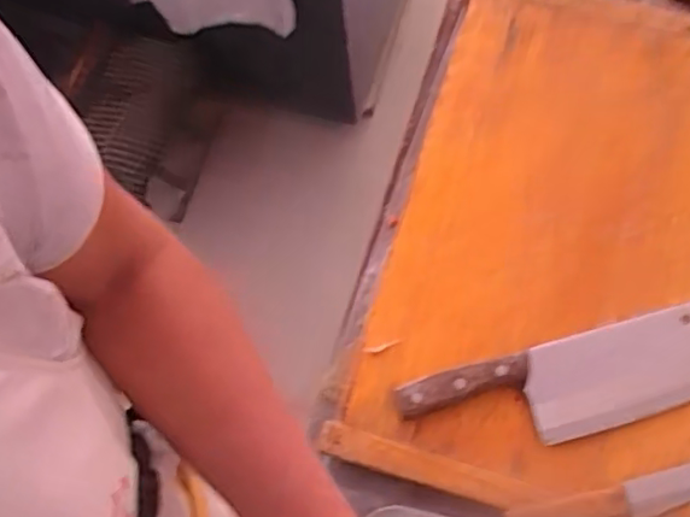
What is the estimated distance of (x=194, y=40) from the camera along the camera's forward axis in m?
1.516

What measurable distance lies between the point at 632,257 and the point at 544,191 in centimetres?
11.3

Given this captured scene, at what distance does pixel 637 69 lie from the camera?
79.2cm

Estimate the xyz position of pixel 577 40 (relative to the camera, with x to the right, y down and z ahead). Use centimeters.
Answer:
(26.3, -24.7, 80.1)

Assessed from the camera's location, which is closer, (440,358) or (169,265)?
(169,265)

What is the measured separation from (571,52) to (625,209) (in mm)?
194

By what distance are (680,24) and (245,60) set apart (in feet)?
3.127

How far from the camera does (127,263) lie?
418 mm

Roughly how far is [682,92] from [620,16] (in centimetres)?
11.3

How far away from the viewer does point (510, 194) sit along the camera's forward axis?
74.6 centimetres

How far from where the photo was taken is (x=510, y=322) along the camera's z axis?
698mm

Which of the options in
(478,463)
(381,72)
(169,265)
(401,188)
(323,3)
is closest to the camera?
(169,265)

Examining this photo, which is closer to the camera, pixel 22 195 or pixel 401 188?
pixel 22 195

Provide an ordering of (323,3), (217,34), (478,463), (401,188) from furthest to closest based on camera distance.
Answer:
(217,34), (323,3), (401,188), (478,463)

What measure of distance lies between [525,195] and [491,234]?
59mm

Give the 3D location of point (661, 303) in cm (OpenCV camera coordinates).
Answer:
(31.5, 4.4, 69.6)

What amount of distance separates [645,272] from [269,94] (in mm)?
1085

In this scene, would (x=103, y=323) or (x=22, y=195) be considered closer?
(x=22, y=195)

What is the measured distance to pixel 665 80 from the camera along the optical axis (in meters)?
0.788

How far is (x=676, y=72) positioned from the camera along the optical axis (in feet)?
2.598

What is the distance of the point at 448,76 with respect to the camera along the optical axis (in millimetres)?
803

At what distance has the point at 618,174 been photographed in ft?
2.470

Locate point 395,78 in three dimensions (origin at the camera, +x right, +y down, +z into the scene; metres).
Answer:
(0.156, -0.552, 2.195)
